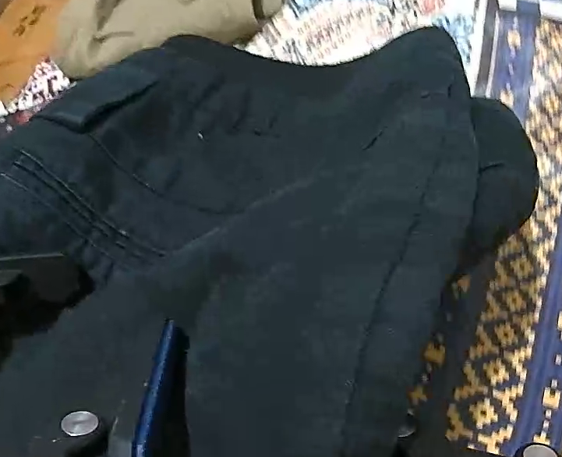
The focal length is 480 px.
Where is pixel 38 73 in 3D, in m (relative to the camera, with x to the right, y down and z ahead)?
(-0.279, -0.181, 0.491)

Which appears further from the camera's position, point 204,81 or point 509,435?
point 204,81

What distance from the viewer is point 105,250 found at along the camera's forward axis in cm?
16.2

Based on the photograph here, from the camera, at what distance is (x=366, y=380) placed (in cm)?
8.6

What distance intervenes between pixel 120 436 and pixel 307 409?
34mm

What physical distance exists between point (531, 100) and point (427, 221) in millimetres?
149

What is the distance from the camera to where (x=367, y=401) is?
0.273 feet

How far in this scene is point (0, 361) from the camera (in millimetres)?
141

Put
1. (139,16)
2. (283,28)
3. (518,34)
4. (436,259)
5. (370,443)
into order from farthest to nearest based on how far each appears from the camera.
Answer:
(139,16), (283,28), (518,34), (436,259), (370,443)

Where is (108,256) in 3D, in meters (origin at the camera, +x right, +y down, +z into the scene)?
(-0.060, 0.010, 0.161)

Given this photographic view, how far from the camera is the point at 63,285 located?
15.0 cm

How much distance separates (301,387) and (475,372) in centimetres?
11.3

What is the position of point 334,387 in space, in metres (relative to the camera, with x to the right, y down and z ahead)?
(0.010, 0.029, 0.086)

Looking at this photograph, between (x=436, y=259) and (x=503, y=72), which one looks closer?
(x=436, y=259)

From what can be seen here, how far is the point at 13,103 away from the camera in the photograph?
18.92 inches

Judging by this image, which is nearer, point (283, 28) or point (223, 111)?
point (223, 111)

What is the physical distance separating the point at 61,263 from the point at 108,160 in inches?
1.75

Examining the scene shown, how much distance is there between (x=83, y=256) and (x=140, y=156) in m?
0.045

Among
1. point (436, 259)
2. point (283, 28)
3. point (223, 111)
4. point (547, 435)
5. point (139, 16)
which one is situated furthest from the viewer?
point (139, 16)

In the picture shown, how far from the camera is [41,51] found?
62.3cm

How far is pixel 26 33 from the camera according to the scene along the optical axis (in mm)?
690

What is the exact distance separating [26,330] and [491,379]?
17.2 cm

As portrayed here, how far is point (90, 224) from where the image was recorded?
0.532 ft
